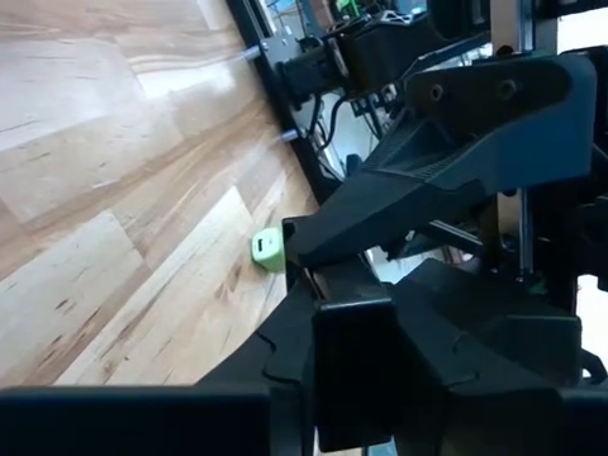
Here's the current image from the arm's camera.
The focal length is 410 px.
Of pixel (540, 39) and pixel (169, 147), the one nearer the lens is pixel (540, 39).
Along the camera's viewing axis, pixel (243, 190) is 38 centimeters out.
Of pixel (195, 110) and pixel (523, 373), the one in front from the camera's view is pixel (523, 373).
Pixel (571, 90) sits 10 centimeters from the camera.
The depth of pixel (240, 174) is 38 centimeters.
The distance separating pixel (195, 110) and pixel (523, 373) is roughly 33 centimeters.
